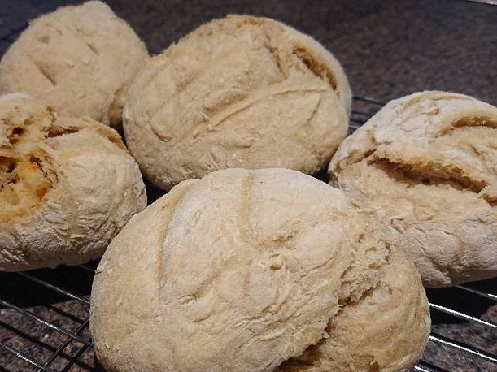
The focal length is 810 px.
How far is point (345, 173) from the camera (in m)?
0.363
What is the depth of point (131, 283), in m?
0.297
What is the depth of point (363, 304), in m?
0.289
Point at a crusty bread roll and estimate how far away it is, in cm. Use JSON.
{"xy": [259, 297], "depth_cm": 28.0}
